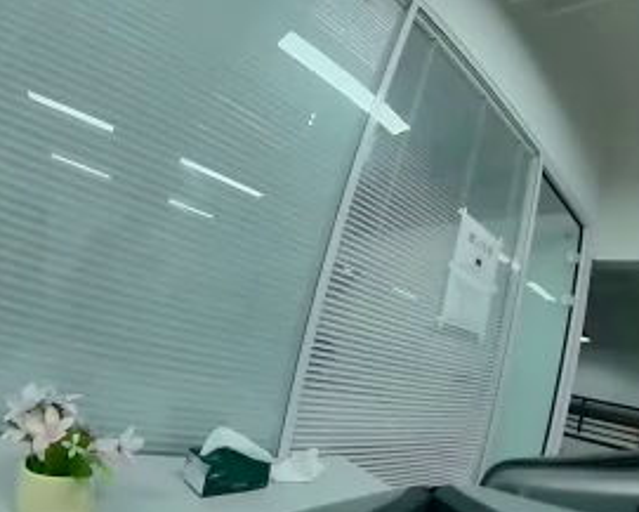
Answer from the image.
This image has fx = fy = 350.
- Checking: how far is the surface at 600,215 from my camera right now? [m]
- Looks like 2.039 metres.
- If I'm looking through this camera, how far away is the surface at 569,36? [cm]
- The camera is 174.5 centimetres from the surface at 569,36.
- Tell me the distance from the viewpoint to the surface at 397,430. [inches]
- Maybe 42.5 inches.
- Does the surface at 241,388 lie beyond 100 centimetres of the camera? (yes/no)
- no
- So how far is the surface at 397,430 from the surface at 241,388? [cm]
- Roughly 56.9 centimetres in a straight line.
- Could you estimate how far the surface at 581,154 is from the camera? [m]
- It's 1.900 metres away.
